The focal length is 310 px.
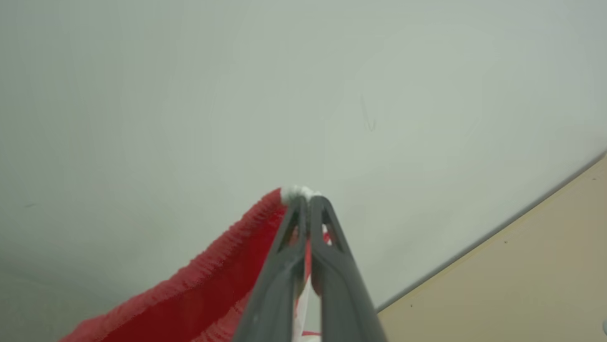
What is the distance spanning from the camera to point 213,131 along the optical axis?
49.2cm

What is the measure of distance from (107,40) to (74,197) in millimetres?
232

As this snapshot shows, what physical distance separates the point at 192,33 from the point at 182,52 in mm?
27

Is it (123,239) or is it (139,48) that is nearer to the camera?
(139,48)

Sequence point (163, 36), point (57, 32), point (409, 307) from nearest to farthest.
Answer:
1. point (57, 32)
2. point (163, 36)
3. point (409, 307)

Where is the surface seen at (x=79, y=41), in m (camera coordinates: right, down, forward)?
(-0.258, -0.149, 0.355)

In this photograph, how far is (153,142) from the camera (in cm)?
45.8

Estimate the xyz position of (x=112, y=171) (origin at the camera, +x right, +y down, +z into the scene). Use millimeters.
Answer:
(-284, 1, 448)

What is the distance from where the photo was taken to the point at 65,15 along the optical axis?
0.34 metres

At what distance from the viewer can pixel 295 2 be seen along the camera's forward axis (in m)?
0.42

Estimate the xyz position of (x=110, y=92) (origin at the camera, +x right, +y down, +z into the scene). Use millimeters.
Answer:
(-248, -101, 397)

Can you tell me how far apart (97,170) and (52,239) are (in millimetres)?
142

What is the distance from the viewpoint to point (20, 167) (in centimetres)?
38.5

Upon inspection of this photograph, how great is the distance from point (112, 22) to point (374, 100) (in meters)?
0.37

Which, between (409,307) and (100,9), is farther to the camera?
(409,307)

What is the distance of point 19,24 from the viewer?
0.32 m

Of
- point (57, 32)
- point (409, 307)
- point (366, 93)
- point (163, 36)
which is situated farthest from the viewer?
point (409, 307)

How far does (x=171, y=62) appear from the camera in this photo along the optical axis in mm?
414

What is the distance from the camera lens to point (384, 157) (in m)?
0.57

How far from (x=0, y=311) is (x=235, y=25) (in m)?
0.44

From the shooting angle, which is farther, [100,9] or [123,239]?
[123,239]

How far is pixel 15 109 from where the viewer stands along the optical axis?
1.159 feet

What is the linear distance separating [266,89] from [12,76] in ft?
1.00
